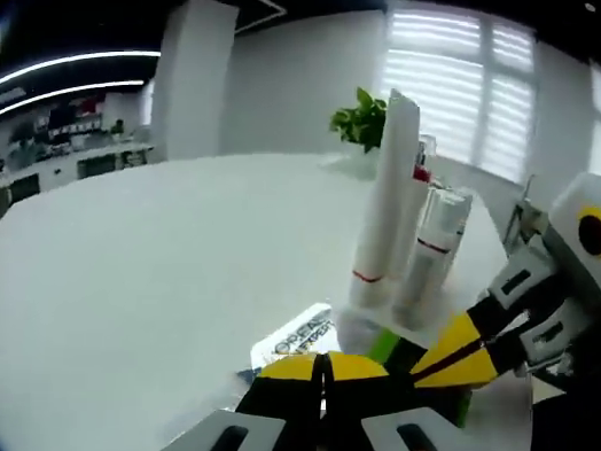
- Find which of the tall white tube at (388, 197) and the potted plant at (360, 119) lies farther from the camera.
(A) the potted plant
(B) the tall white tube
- A
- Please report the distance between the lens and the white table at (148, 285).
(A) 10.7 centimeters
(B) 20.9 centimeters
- B
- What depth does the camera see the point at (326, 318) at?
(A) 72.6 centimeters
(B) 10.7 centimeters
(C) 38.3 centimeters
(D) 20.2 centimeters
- D
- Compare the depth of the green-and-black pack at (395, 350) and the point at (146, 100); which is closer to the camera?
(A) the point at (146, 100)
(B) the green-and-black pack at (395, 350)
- B
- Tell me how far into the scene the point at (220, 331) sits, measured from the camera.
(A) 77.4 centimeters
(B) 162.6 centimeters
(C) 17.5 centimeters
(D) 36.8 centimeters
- C
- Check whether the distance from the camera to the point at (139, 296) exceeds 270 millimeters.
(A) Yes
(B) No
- B
